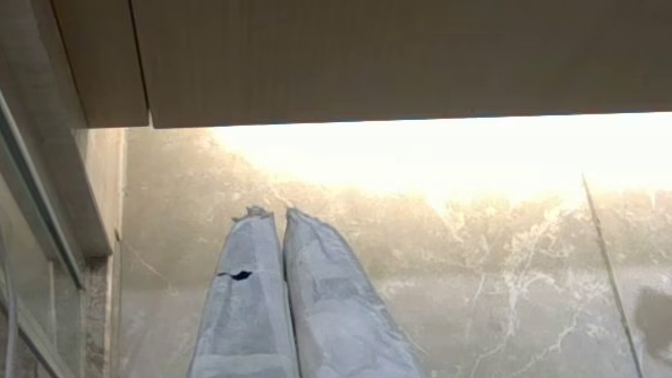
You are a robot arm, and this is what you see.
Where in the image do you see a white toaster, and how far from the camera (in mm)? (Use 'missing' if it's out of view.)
missing

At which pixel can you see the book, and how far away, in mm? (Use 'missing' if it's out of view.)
missing

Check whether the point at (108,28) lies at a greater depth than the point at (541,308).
No.

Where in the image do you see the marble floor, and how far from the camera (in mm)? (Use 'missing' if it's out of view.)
(508,307), 784 millimeters

